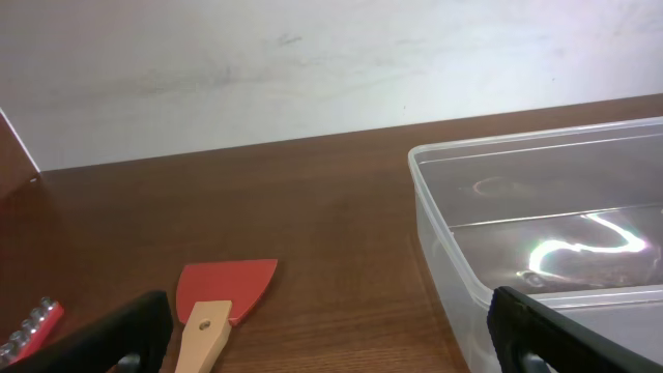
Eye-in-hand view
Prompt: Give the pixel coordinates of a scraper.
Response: (224, 292)

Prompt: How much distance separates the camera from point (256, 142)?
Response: 62.1 cm from the camera.

